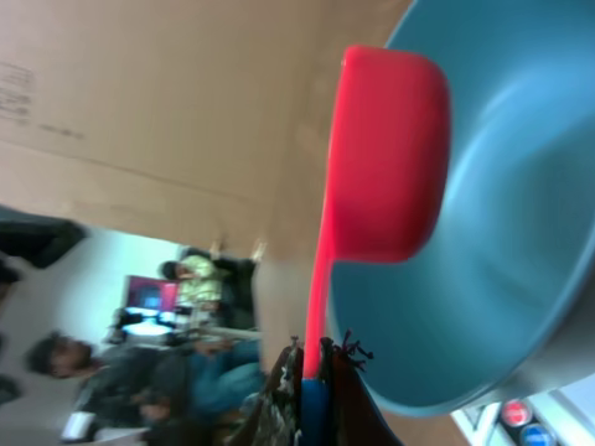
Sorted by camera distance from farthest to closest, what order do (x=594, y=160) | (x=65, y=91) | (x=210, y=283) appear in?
(x=210, y=283)
(x=65, y=91)
(x=594, y=160)

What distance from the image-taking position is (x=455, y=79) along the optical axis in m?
0.196

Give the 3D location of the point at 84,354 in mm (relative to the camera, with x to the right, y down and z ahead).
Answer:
(-1163, 726, 2288)

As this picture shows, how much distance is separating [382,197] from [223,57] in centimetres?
84.5

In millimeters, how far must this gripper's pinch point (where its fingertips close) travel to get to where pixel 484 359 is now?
99

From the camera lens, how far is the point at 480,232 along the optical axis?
0.196 meters

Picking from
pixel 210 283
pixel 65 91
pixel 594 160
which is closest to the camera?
pixel 594 160

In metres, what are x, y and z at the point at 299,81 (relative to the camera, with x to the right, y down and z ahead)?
(0.006, -0.318, 0.900)

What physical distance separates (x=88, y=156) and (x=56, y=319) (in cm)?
298.8

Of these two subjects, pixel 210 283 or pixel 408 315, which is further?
pixel 210 283

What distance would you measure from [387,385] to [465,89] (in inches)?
5.77

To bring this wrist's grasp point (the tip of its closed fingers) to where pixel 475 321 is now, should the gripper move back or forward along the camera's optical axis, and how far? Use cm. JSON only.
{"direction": "forward", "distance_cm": 8.4}

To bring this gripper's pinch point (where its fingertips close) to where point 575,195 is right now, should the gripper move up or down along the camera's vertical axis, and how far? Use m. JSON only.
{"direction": "up", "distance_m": 0.045}

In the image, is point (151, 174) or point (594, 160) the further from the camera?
point (151, 174)

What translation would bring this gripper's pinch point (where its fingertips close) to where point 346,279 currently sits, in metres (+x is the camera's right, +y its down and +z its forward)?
(0.019, -0.005, 0.113)

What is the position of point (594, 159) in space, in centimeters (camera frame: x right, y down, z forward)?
(11.2, -2.4, 14.4)

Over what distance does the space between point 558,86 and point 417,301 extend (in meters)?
0.117

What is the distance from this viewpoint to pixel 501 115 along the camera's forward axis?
0.192m

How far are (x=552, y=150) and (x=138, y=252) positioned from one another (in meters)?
3.461

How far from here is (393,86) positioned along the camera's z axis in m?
0.095

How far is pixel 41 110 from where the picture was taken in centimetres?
84.1

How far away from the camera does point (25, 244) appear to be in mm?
284

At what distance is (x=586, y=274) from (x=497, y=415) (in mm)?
148

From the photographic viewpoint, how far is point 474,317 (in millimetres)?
181

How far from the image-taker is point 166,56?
2.726 feet

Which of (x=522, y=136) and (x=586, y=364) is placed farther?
(x=522, y=136)

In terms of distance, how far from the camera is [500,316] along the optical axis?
17.1cm
